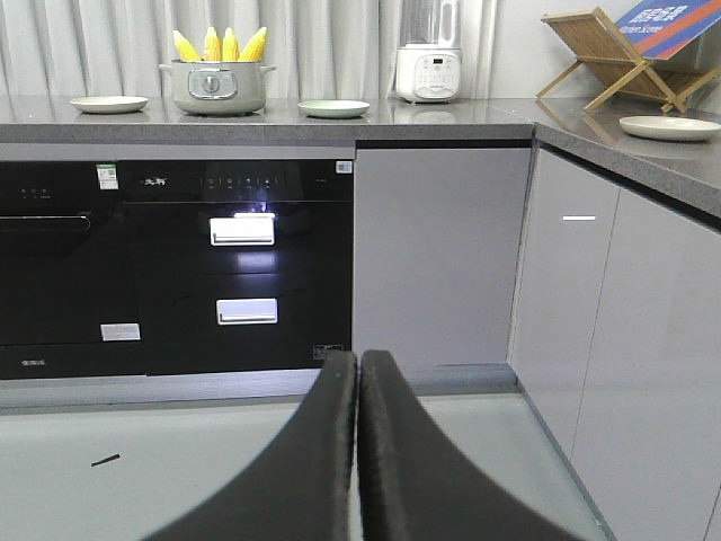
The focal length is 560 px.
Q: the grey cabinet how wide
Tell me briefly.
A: About 0.46 m across.
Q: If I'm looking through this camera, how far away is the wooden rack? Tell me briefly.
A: The depth is 1.69 m.
